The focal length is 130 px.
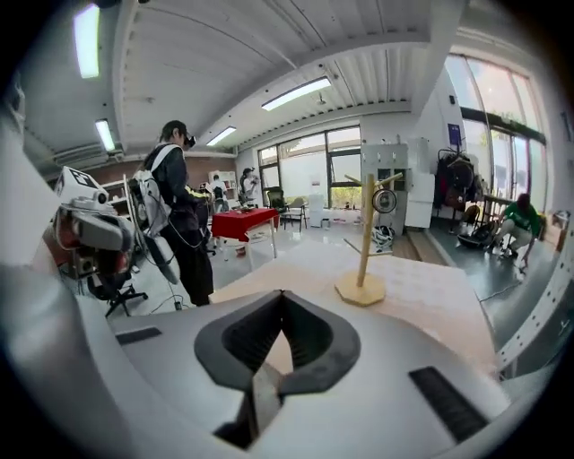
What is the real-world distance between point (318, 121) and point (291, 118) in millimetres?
706

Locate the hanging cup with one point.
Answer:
(385, 201)

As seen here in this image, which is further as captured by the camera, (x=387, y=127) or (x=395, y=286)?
(x=387, y=127)

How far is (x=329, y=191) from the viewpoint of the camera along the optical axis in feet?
11.750

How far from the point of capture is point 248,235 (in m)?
1.588

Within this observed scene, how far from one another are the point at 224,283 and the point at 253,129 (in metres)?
3.969

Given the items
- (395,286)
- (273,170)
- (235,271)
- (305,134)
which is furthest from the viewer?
(273,170)

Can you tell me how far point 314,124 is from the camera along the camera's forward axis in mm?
2941

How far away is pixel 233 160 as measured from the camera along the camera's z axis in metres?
4.849

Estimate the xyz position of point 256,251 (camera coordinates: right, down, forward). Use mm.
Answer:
(-528, 453, 2435)

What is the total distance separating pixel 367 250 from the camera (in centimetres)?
33.0

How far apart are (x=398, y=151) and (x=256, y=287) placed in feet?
10.088

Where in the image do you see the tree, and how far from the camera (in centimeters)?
(363, 240), 33.1 centimeters

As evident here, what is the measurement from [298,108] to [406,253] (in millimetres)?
3544

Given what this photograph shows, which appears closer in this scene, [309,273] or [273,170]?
[309,273]

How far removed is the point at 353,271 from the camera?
1.459 feet

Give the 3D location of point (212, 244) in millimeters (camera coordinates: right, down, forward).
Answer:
(-1617, 385, 2760)

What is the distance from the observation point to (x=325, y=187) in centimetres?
363.6

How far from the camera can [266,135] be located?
3.761 m
